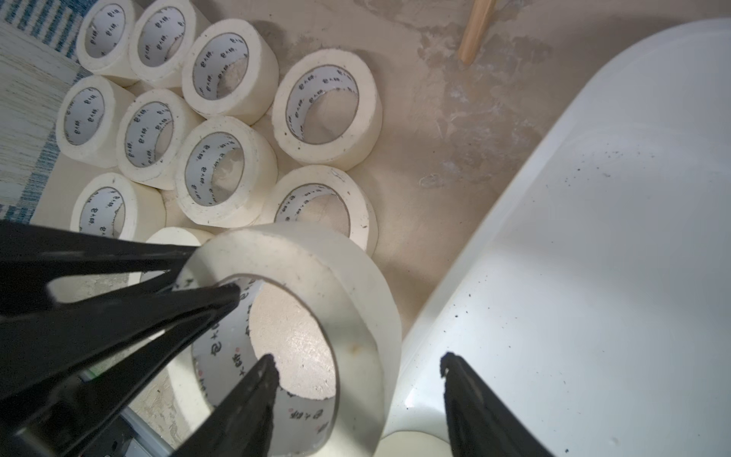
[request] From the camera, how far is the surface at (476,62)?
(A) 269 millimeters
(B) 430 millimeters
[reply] A
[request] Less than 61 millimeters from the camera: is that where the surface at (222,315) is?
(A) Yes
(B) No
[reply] B
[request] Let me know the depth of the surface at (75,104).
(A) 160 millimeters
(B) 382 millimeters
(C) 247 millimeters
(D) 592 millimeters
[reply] B
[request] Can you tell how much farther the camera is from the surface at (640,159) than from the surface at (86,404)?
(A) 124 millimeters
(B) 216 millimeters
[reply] A
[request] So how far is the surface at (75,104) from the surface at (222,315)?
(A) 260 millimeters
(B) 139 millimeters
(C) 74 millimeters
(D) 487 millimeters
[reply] D
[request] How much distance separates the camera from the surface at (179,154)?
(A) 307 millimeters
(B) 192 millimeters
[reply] A
